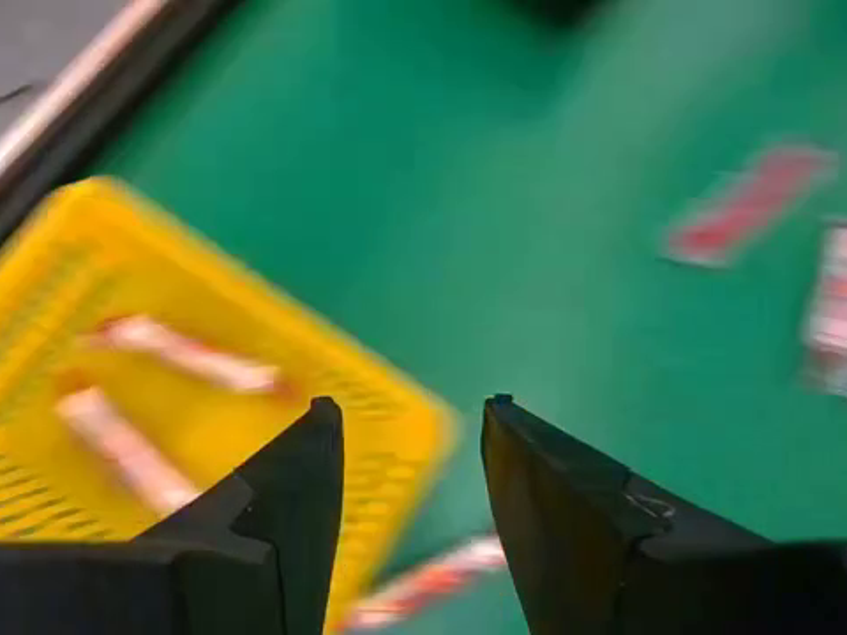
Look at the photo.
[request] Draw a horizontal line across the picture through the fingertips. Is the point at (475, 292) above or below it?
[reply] above
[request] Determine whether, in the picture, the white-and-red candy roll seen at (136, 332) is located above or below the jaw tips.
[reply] above
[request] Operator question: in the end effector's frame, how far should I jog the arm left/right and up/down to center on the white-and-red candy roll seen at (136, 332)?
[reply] left: 10.0 centimeters / down: 2.5 centimeters
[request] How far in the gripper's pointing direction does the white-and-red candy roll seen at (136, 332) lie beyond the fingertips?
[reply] approximately 11.4 centimeters
